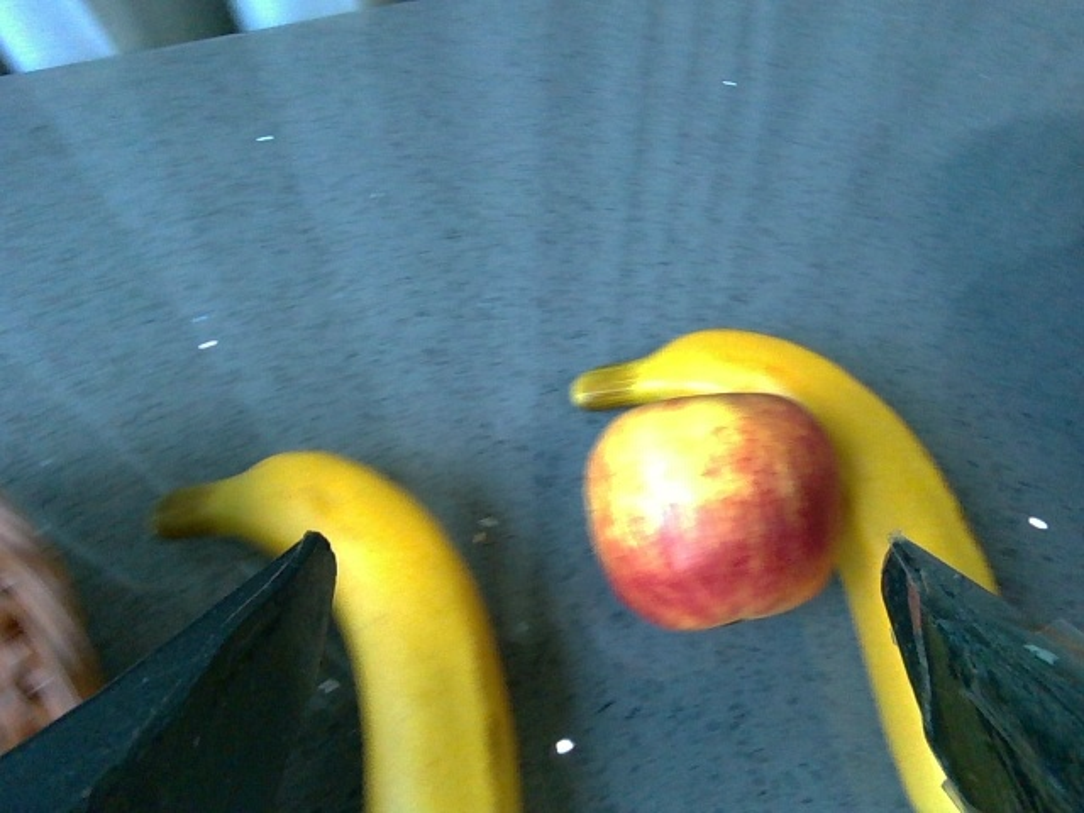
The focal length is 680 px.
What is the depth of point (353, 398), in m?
0.27
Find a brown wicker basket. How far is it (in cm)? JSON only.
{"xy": [51, 673], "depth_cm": 14.2}
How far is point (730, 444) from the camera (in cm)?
17.3
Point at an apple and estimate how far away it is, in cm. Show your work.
Position in the image: (713, 498)
Opposite edges: (589, 530), (840, 488)
Size in pixels = sqrt((840 - 589)^2 + (530 - 488)^2) = 254 px
Real size ≈ 6.9 cm
Distance = focal length * real size / size in pixels = 680 * 6.9 / 254 = 18.5 cm
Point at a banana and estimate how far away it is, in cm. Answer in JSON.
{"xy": [437, 727], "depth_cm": 17.2}
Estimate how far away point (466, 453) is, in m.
0.26
